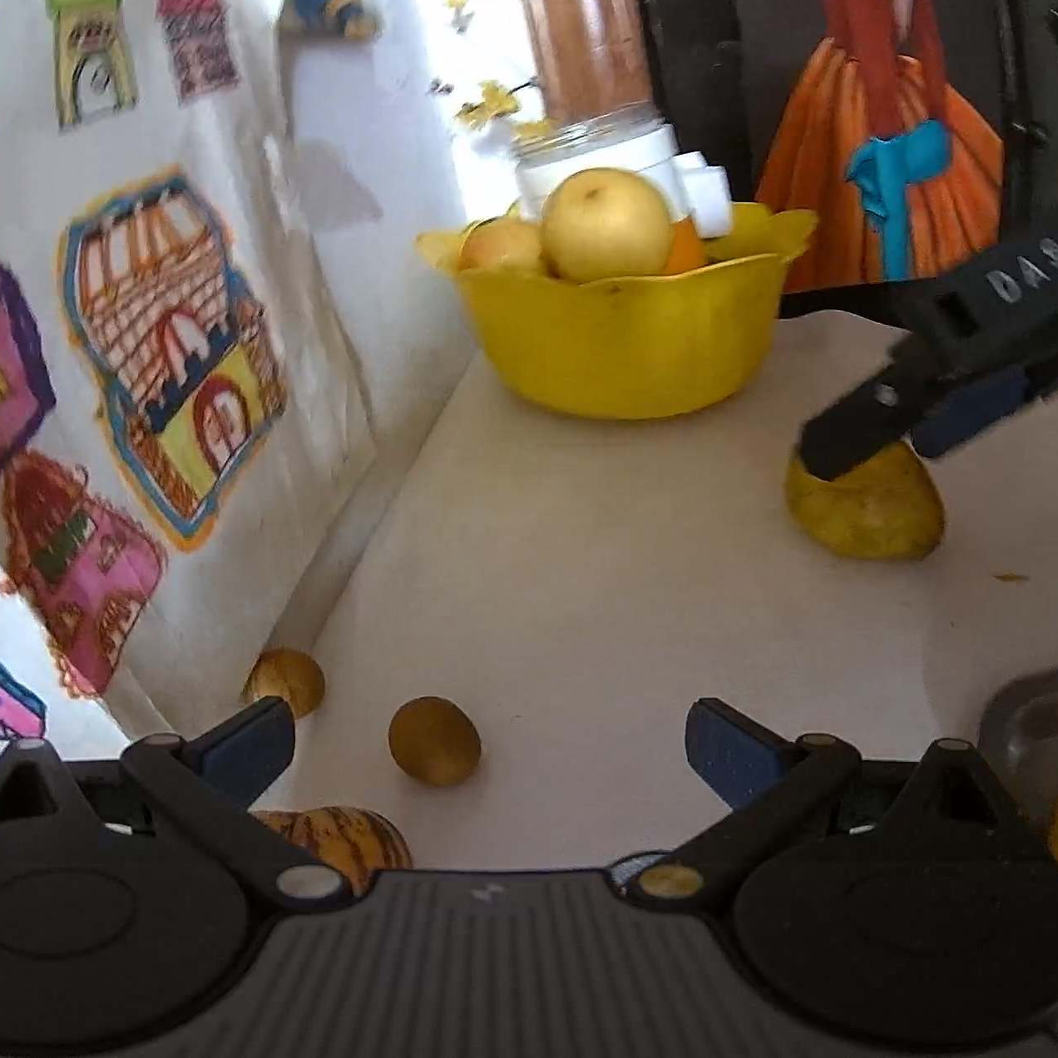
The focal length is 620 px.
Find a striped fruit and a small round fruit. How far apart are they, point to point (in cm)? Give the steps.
Striped fruit: at (357, 842), depth ≈ 13.1 cm
Small round fruit: at (431, 737), depth ≈ 17.5 cm
Gap in the image plane ≈ 2.0 cm
Depth gap = 17.5 − 13.1 = 4.4 cm
Total distance = √(gap in the image plane² + depth gap²) = √(2.0² + 4.4²) = 4.8 cm
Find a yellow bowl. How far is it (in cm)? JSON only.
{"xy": [625, 346], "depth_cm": 25.8}
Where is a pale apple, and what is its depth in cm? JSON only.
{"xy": [606, 222], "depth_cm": 20.5}
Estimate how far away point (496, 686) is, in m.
0.21
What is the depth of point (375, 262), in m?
0.28
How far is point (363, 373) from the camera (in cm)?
27.9
